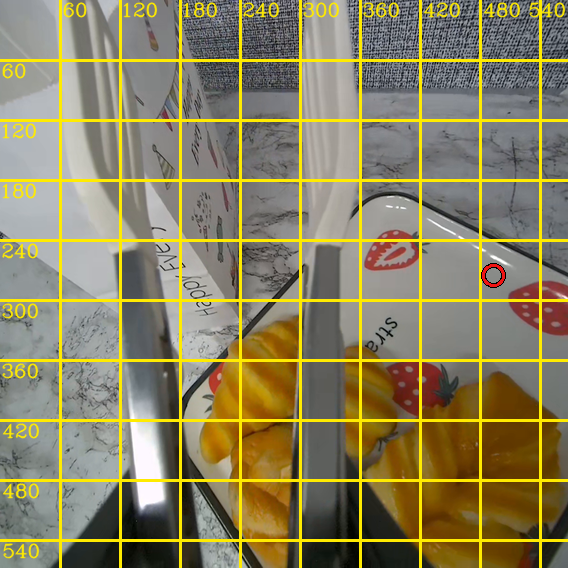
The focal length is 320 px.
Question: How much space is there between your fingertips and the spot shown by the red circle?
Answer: about 32.9 cm

